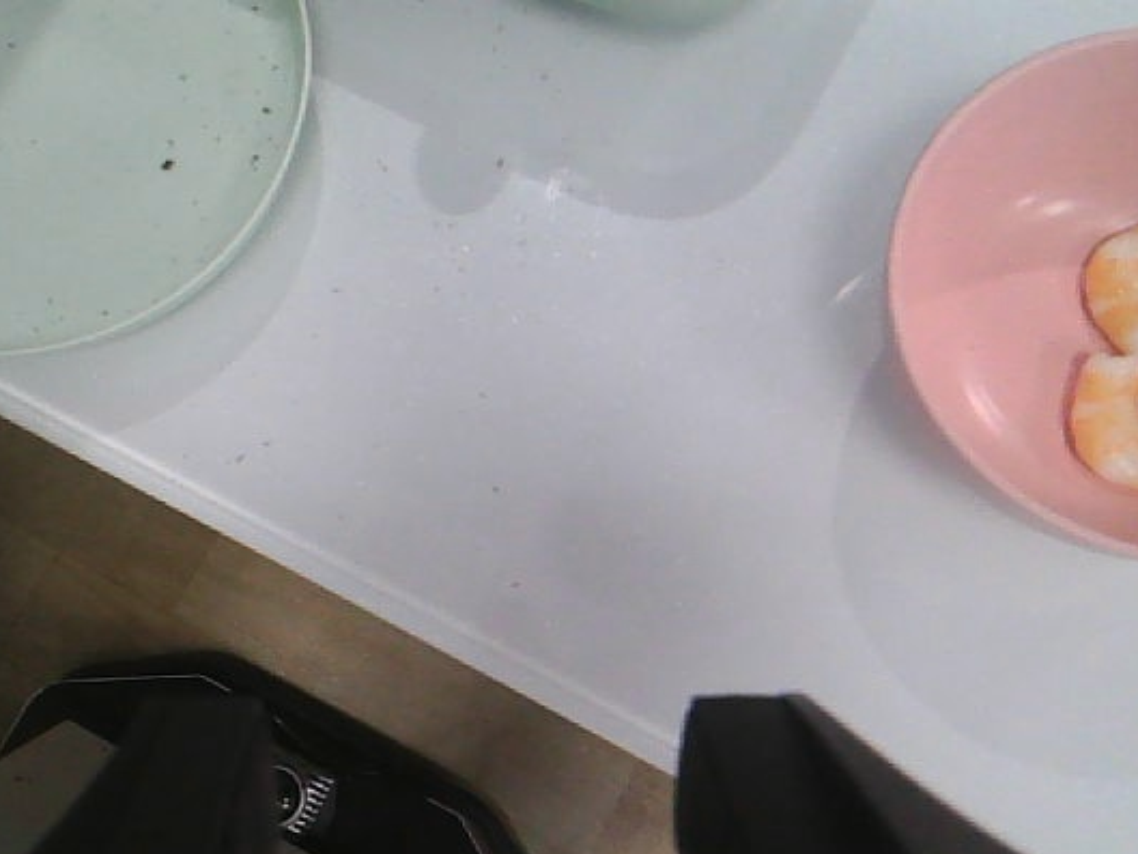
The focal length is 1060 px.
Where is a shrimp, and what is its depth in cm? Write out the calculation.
Pixel: (1115, 269)
Opposite edges: (1114, 235), (1114, 345)
Size in the image = 345 - 235 = 110 px
Physical size ≈ 3.2 cm
Depth = focal length * physical size / size in the image = 1060 * 3.2 / 110 = 30.8 cm
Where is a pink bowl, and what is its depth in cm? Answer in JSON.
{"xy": [1033, 171], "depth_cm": 29.2}
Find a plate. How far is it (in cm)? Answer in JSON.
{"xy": [16, 173], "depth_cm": 35.4}
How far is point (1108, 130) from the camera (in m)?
0.28
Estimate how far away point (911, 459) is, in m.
0.31
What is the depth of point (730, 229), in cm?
32.9
